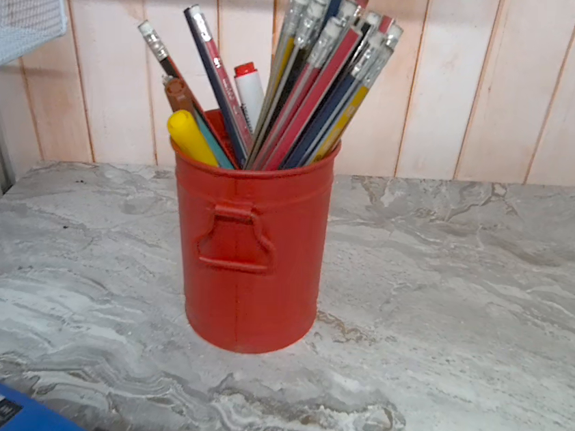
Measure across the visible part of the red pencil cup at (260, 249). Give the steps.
Real span ≈ 7.9 cm
Edges: (182, 249), (323, 249)
Span in the image = 323 − 182 = 141 px
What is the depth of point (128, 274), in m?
0.337
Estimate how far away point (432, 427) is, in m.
0.244
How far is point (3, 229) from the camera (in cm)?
38.1
